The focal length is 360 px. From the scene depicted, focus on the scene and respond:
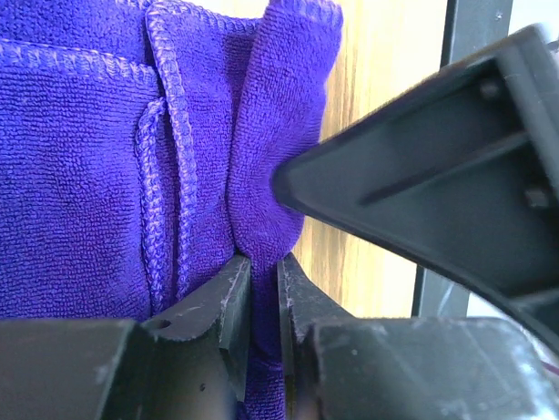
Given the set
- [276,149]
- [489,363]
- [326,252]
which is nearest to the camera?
[489,363]

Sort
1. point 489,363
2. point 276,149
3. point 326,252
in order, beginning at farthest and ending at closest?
point 326,252 > point 276,149 > point 489,363

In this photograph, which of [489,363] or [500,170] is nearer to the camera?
[489,363]

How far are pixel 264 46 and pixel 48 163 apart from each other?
0.230ft

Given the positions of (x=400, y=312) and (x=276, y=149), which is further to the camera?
(x=400, y=312)

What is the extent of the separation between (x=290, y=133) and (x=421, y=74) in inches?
6.60

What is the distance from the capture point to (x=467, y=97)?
98 millimetres

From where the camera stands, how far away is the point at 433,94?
9.9 cm

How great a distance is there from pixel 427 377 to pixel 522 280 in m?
0.083

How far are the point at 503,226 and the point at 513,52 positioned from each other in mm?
44

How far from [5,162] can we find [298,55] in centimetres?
8.5

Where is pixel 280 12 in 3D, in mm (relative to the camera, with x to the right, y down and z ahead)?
(0, -59, 108)

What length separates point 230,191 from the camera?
0.419ft

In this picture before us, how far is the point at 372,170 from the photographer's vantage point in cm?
11.1

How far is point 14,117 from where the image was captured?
0.279 ft

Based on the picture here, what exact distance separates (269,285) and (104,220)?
0.059 m

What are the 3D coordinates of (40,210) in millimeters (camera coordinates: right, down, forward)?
(-63, 0, 92)

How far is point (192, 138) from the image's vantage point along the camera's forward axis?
11.5cm

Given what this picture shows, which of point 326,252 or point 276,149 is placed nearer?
point 276,149

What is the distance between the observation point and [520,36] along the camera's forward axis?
0.084m

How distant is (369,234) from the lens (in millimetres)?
112

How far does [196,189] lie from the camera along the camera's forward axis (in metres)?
0.116

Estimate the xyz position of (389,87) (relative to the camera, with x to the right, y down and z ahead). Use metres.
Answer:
(0.067, -0.074, 0.218)
